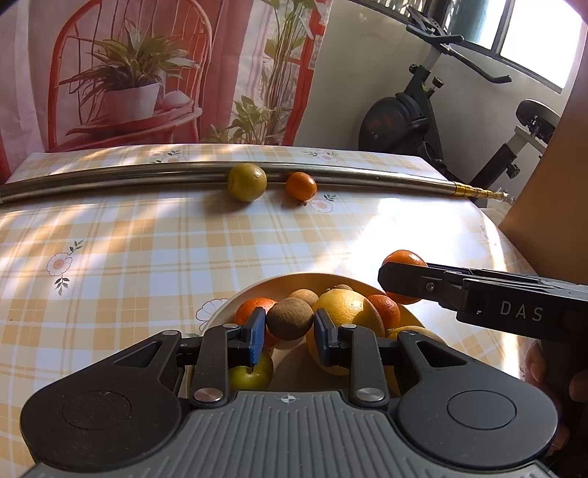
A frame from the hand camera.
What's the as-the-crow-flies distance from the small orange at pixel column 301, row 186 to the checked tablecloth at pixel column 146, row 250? 7.9 in.
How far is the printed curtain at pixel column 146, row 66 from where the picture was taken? 17.8 in.
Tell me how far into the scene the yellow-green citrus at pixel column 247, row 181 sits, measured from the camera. 12.1 in.
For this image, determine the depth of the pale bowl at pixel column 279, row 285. 8.7 in.
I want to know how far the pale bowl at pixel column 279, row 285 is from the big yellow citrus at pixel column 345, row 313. 2.7 in.
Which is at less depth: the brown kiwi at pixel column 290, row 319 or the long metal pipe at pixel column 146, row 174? The brown kiwi.
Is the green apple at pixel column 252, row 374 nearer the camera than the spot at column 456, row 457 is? No.
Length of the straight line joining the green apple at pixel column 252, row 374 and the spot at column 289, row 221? 8.2 in.
